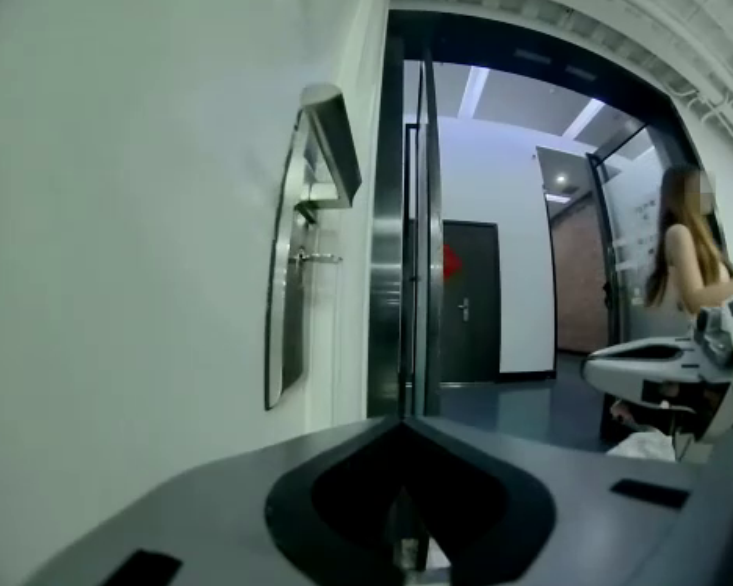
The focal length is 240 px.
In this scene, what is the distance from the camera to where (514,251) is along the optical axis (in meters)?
2.50

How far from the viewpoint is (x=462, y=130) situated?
2.67 meters

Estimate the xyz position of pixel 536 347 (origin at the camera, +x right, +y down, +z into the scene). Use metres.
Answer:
(2.043, 0.662, 2.382)

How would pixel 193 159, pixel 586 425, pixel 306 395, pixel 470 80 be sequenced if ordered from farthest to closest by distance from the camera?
pixel 470 80 → pixel 586 425 → pixel 306 395 → pixel 193 159

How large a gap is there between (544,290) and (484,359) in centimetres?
114.5

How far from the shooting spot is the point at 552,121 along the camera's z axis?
2377mm

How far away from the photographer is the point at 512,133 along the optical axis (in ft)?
8.51

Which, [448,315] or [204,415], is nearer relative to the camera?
[204,415]

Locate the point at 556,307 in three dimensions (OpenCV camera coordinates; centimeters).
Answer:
(236.0, 18.3, 238.6)

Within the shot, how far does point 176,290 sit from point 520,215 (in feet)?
10.77

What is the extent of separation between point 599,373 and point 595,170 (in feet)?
6.43

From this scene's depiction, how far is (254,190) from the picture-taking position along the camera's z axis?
191 mm

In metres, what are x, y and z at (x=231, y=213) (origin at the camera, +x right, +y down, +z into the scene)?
(-0.105, -0.060, 0.167)

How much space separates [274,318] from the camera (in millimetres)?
218

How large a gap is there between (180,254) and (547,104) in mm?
4209

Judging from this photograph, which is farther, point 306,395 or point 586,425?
point 586,425

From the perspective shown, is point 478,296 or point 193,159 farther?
point 478,296

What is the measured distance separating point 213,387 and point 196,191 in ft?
0.43

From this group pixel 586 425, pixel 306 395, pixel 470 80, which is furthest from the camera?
pixel 470 80

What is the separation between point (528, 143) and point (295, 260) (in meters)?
3.91

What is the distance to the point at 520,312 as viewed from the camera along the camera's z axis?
244.2cm

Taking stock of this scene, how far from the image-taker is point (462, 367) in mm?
2504

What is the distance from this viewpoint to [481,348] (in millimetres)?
2487
